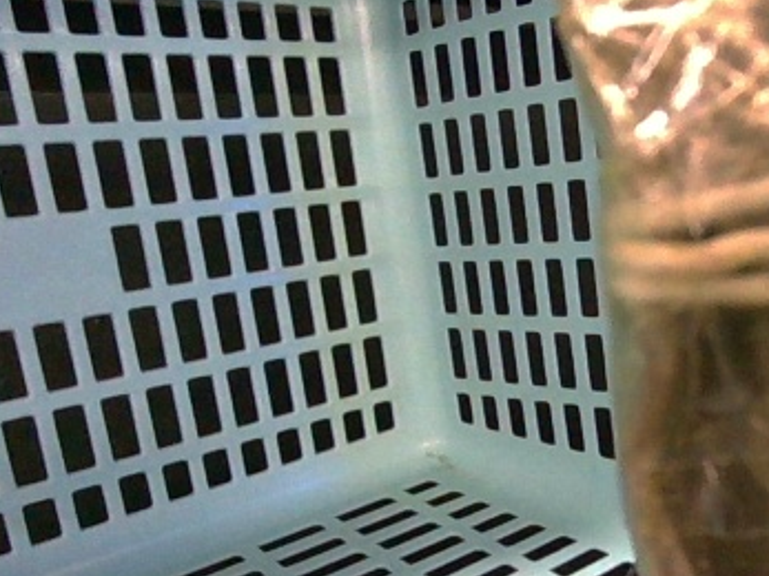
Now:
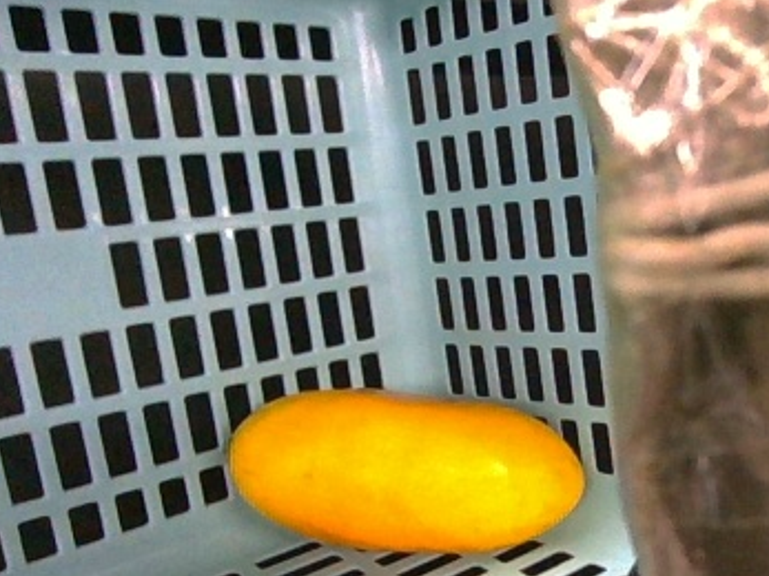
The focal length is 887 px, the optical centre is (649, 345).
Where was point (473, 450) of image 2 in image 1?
moved
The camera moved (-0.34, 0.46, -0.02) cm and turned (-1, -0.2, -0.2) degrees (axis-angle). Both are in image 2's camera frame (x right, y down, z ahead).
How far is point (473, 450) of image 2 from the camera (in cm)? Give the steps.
In image 1: it moved, so can't triangulate
Depth ≈ 29.1 cm
